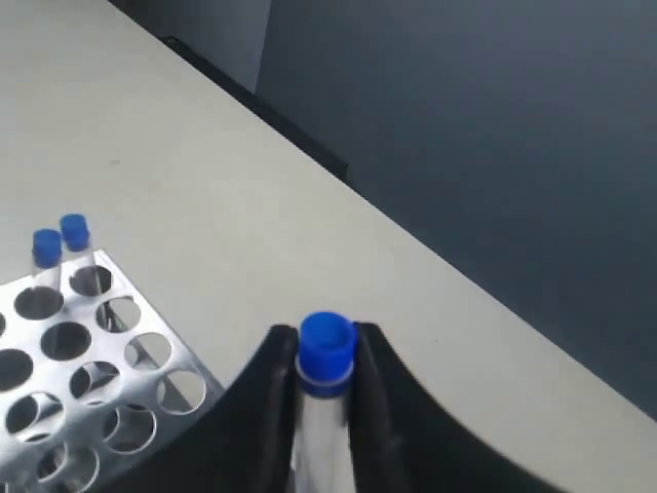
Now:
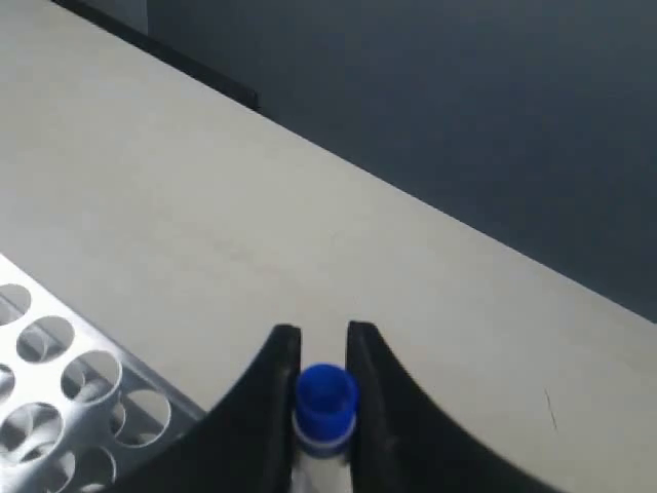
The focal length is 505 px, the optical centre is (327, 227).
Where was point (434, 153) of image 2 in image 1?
[522, 256]
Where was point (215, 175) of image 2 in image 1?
[329, 260]
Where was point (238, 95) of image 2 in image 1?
[333, 163]
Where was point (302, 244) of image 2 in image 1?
[407, 348]
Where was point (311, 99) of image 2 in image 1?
[404, 179]
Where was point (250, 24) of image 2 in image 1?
[359, 102]
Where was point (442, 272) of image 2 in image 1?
[544, 405]
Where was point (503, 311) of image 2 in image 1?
[605, 461]
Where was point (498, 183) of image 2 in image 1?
[586, 300]
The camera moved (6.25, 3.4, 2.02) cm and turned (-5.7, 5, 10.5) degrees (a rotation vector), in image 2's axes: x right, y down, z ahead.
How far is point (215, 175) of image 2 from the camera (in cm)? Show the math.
Match in image 1: (329, 260)
Lens distortion: small
Without the rotation = (329, 260) rotated by (5.7, -5, -10.5) degrees = (286, 213)
Parallax in x = 286 - 215 = 71 px
Pixels from centre = 286 - 327 = -41 px
Depth = (focal length · move right - pixels from centre · move ahead) / parallax = (505 · 6.25 - (-41) · 2.02) / 71 = (3156.25 - (-82.82)) / 71 = 3239.07 / 71 = 45.6 cm
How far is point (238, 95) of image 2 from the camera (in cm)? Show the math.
Match in image 1: (333, 163)
Lens distortion: small
Without the rotation = (333, 163) rotated by (5.7, -5, -10.5) degrees = (272, 115)
Parallax in x = 272 - 238 = 34 px
Pixels from centre = 272 - 327 = -55 px
Depth = (focal length · move right - pixels from centre · move ahead) / parallax = (505 · 6.25 - (-55) · 2.02) / 34 = (3156.25 - (-111.1)) / 34 = 3267.35 / 34 = 96.1 cm
